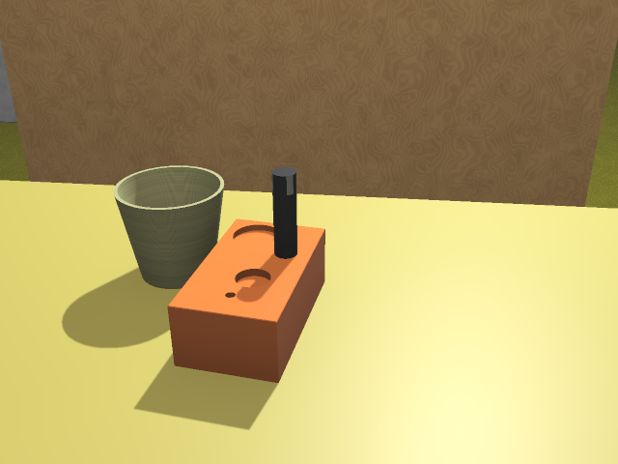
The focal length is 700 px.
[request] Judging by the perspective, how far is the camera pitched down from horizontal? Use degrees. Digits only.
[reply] 27
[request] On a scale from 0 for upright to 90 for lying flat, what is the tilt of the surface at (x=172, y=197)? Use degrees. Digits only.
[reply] 10
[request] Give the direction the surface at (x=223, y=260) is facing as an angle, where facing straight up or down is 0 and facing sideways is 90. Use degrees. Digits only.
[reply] 0
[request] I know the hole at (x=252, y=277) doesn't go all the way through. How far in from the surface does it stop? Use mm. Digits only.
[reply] 6
